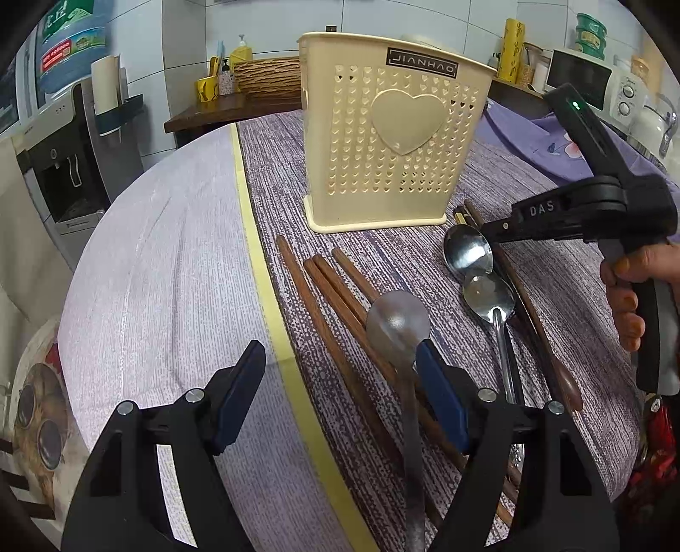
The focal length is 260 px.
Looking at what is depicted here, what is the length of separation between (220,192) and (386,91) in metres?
0.200

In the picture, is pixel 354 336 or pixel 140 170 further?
pixel 140 170

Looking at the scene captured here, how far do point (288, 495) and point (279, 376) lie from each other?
0.065 metres

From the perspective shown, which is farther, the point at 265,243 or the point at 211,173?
the point at 211,173

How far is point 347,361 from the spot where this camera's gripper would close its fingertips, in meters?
0.015

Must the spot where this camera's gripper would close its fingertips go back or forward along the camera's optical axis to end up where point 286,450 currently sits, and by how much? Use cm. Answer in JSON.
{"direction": "back", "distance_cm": 2.8}

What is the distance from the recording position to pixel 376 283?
0.179 m

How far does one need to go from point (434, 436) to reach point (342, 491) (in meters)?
0.054

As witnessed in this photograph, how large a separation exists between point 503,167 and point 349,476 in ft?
1.635

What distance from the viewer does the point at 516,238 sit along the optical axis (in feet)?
0.589

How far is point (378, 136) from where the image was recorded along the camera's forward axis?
159 millimetres

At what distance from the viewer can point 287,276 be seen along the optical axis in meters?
0.180

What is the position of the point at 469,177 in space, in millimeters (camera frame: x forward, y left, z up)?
(320, -184, 138)

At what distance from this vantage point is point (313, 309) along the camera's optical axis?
0.524 feet

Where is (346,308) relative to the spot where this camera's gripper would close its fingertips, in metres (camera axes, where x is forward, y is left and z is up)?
(0.029, -0.004, 0.014)

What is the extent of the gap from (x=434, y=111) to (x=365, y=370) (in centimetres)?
17.4

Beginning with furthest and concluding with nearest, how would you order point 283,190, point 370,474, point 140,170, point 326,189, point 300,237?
point 140,170, point 283,190, point 300,237, point 326,189, point 370,474

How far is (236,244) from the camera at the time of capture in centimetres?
19.8

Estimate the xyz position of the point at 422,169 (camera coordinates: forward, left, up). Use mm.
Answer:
(186, -64, 83)

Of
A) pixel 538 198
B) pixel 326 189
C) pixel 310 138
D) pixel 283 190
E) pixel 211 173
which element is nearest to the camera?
pixel 538 198

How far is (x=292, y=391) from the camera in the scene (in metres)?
0.125

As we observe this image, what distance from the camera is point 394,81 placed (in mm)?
129

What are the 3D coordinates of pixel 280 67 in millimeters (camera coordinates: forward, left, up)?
(549, 168, 582)

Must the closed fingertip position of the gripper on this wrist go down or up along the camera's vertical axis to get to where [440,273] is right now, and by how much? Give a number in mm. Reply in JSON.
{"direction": "up", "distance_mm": 36}

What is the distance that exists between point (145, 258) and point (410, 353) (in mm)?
221

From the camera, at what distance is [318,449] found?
0.105m
